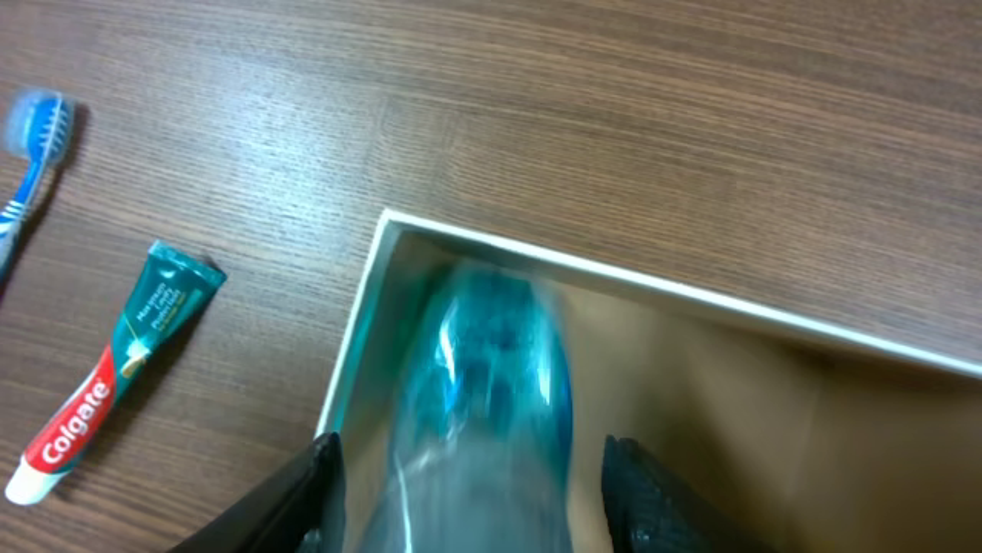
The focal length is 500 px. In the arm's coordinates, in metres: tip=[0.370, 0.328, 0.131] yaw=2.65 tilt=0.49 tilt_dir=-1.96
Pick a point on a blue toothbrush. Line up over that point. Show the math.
Blue toothbrush: at (42, 109)
Spot straight below the gripper: (503, 366)
Gap right in the image: about -0.234 m
Gap up in the image: about 0.126 m
Image right, in the arm's axes = (cos(yaw), sin(yaw)) = (cos(2.65), sin(2.65)) = (-0.882, 0.472)
Image up, in the arm's axes = (-sin(yaw), cos(yaw)) = (-0.472, -0.882)
Move = gap right * image right + gap up * image up = -0.234 * (-0.882, 0.472) + 0.126 * (-0.472, -0.882) = (0.147, -0.222) m
New position = tip + move = (0.370, 0.328) + (0.147, -0.222) = (0.517, 0.106) m
Distance to move = sqrt(0.147^2 + (-0.222)^2) = 0.266 m
Lined up before moving (within 0.02 m)? 0.266 >= 0.02, so no
